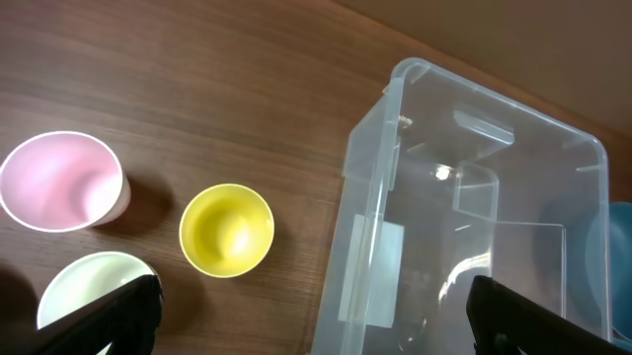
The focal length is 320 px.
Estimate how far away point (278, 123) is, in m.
0.387
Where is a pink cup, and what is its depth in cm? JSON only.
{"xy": [64, 185], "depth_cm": 29.6}
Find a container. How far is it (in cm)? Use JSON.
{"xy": [475, 200], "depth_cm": 45.0}
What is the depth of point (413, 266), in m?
0.402
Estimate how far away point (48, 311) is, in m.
0.222
